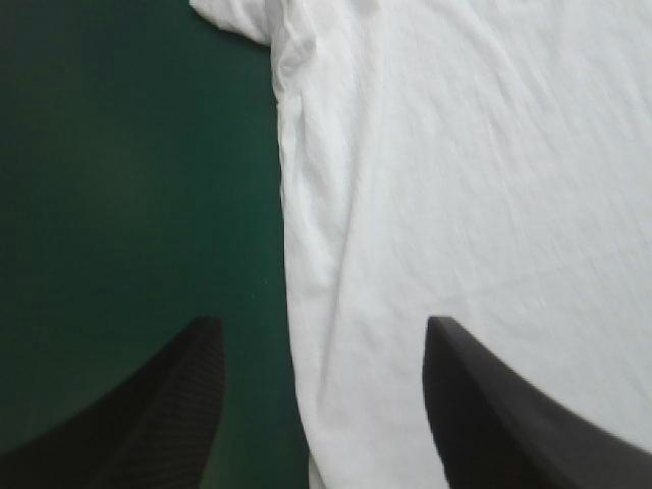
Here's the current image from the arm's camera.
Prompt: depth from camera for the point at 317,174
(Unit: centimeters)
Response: Roughly 37.0 cm

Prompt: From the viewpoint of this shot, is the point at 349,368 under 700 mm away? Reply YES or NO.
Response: YES

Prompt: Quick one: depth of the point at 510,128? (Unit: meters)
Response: Roughly 0.379 m

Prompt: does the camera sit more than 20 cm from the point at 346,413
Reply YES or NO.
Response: YES

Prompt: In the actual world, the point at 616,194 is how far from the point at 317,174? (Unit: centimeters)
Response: Roughly 21.2 cm

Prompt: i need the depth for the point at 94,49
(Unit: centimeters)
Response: Roughly 43.3 cm

